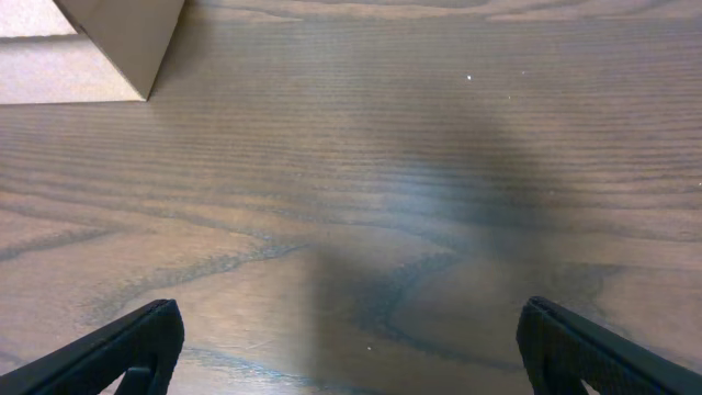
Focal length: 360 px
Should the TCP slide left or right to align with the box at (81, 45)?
left
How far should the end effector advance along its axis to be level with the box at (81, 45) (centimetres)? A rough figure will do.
15
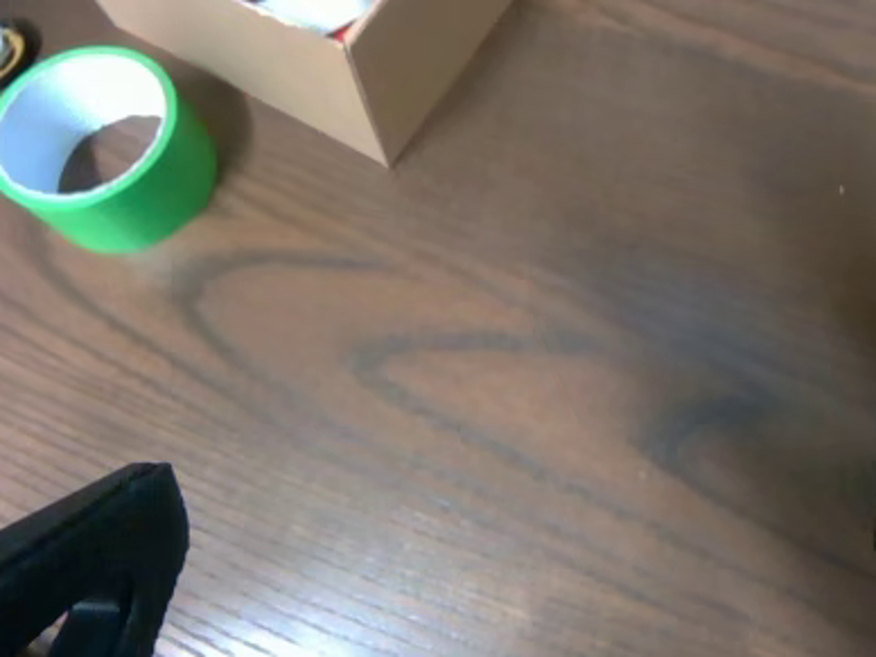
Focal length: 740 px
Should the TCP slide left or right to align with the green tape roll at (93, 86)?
left
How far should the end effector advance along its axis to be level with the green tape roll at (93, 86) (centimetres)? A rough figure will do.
29
